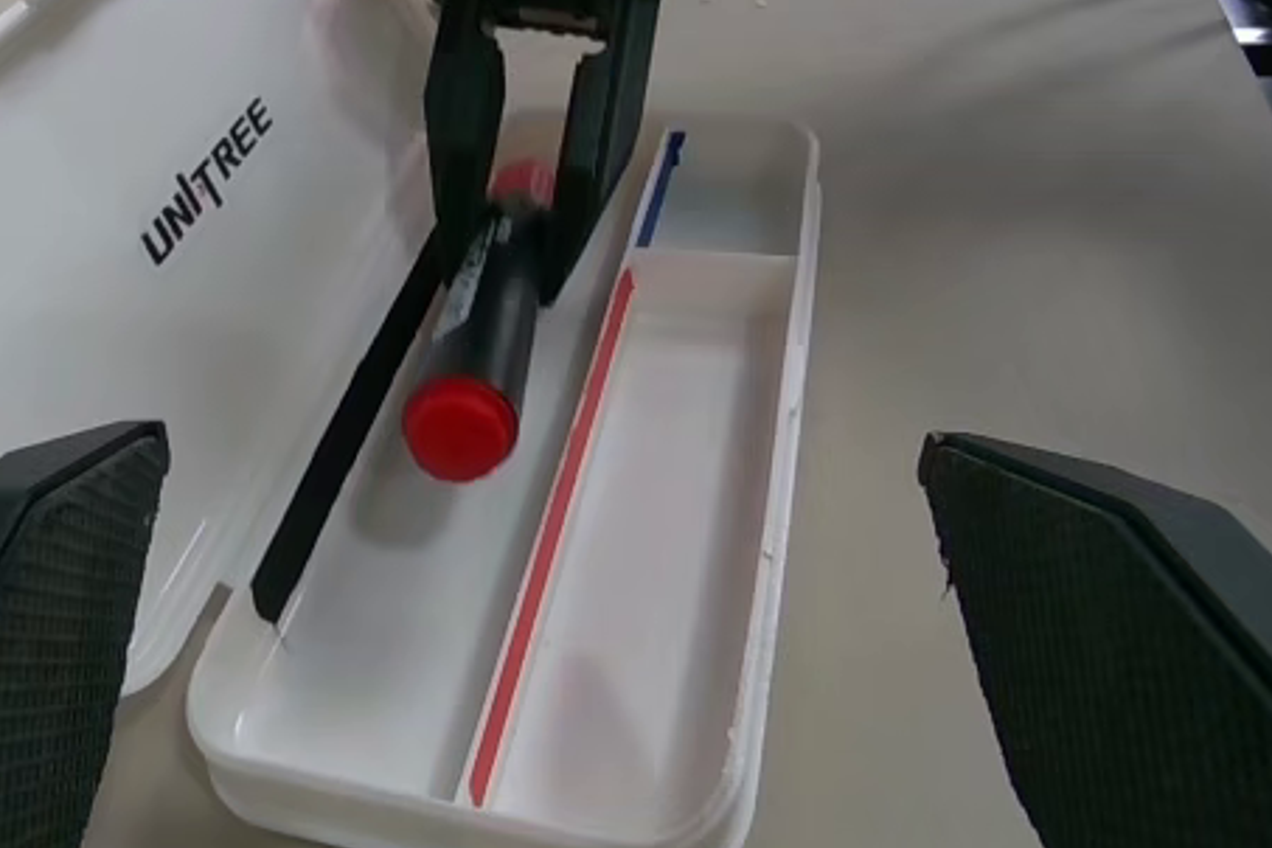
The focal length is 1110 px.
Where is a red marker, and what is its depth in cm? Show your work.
Position in the image: (481, 346)
Edges: (438, 331), (532, 347)
Apparent span = √((532 - 438)² + (347 - 331)²) = 95 px
True span ≈ 1.9 cm
Depth = focal length · true span / apparent span = 1110 · 1.9 / 95 = 22.2 cm
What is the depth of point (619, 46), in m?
0.232
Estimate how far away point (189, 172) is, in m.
0.217
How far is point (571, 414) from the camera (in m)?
0.237
